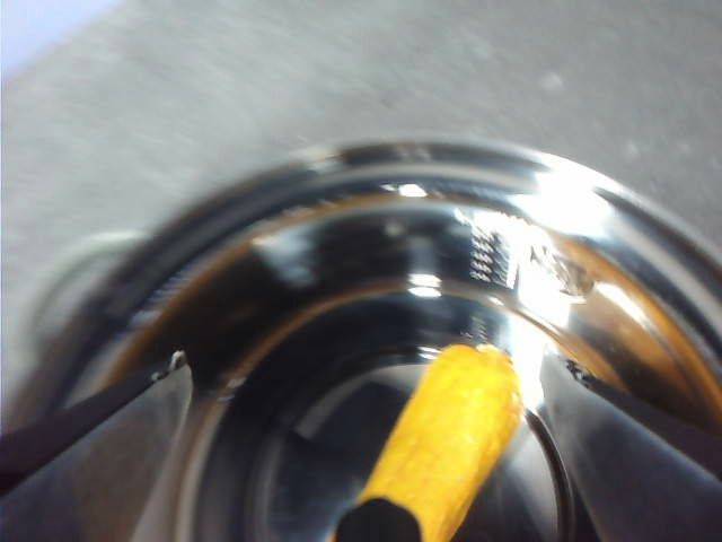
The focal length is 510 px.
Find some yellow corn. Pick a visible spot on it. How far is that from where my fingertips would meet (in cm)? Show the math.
Where the fingertips would meet: pixel (369, 367), depth ≈ 13.4 cm
Yellow corn: pixel (451, 442), depth ≈ 18.2 cm
Forward = object depth − fingertip depth = 18.2 − 13.4 = 4.8 cm
Right of the fingertips ≈ 2.9 cm
Down from the fingertips ≈ 3.6 cm
Straight-line distance = √(forward² + right² + down²) = √(4.8² + 2.9² + 3.6²) = 6.7 cm
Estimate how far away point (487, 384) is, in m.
0.190
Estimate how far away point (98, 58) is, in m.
0.477
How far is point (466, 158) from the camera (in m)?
0.175
